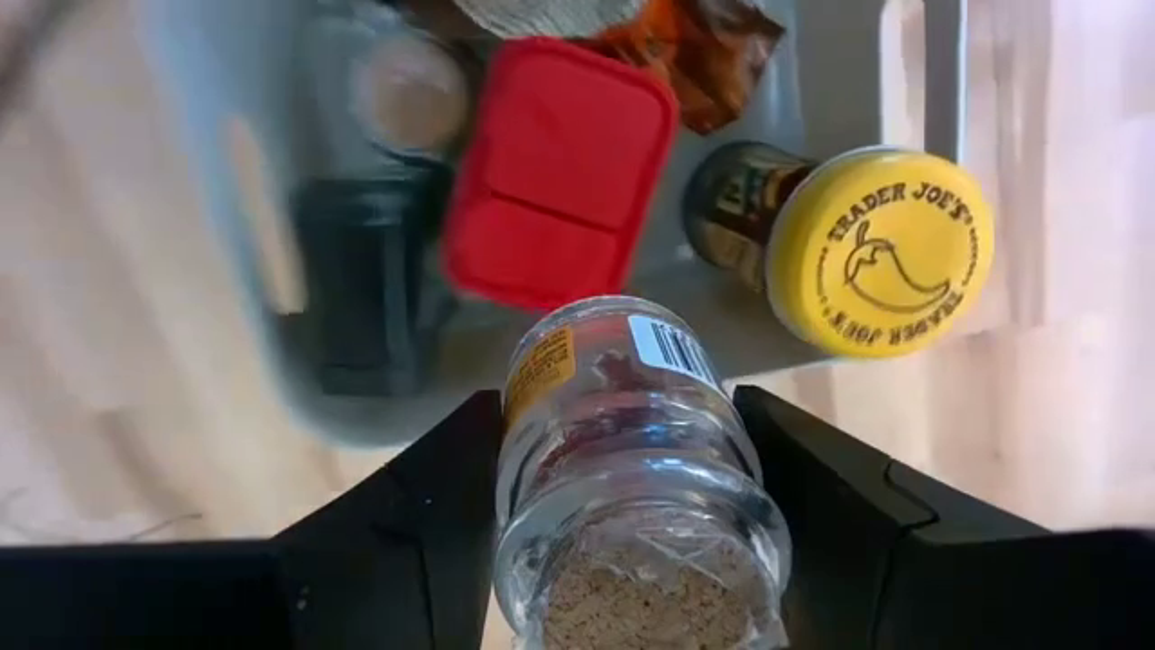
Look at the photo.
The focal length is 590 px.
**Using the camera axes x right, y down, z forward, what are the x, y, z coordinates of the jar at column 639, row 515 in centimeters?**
(0.7, 2.1, 6.4)

